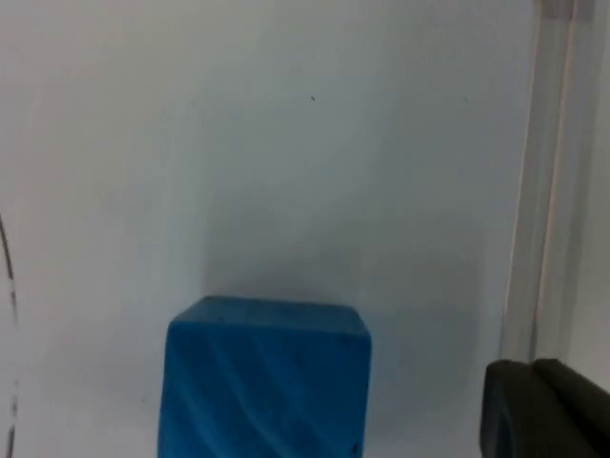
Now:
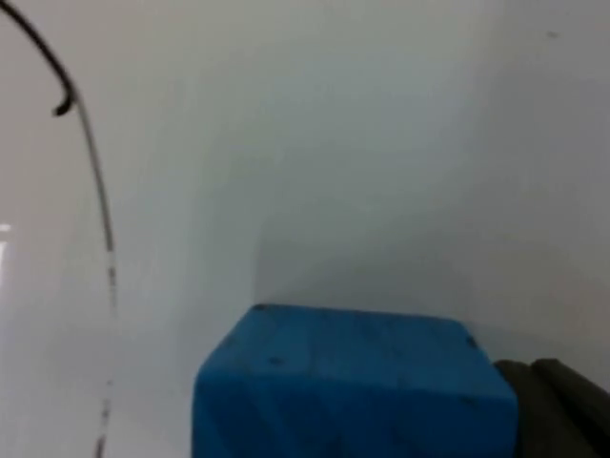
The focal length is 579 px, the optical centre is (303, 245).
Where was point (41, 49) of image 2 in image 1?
out of view
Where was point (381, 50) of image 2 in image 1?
[197, 111]
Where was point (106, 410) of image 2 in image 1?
[18, 403]
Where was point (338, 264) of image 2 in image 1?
[186, 267]
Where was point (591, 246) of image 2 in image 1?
[359, 234]
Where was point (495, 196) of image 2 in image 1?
[290, 205]
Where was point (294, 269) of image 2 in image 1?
[153, 275]
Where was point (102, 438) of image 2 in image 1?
[17, 426]
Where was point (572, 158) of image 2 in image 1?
[337, 174]
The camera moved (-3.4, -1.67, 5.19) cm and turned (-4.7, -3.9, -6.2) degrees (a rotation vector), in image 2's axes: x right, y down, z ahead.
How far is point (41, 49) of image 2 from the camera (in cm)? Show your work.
Match in image 1: out of view, so can't triangulate
Estimated depth ≈ 14.4 cm
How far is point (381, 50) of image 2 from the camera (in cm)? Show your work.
Match in image 1: (197, 111)
Lens distortion: small
Without the rotation = (197, 111) rotated by (4.7, 3.9, 6.2) degrees = (253, 53)
Parallax in x = 253 - 381 = -128 px
Pixels from centre = 253 - 303 = -50 px
Depth = (focal length × move right - pixels from centre × move ahead) / parallax = (579 × (-3.4) - (-50) × 5.19) / (-128) = (-1968.6 - (-259.5)) / (-128) = -1709.1 / (-128) = 13.4 cm
